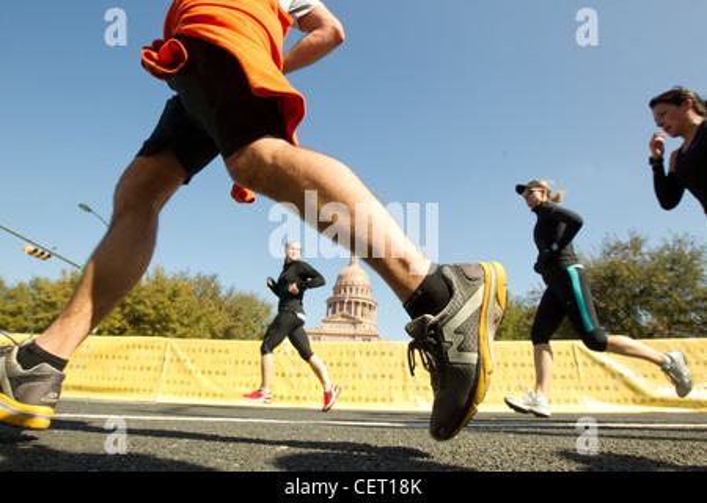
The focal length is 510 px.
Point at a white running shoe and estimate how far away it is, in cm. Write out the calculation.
Location: (677, 373)
Opposite edges: (670, 351), (685, 395)
Span in pixels = √((685 - 670)² + (395 - 351)²) = 46 px
True span ≈ 20.0 cm
Depth = focal length × true span / span in pixels = 510 × 20.0 / 46 = 221.7 cm
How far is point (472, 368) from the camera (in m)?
1.053
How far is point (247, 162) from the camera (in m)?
1.109
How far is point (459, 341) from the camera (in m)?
1.057
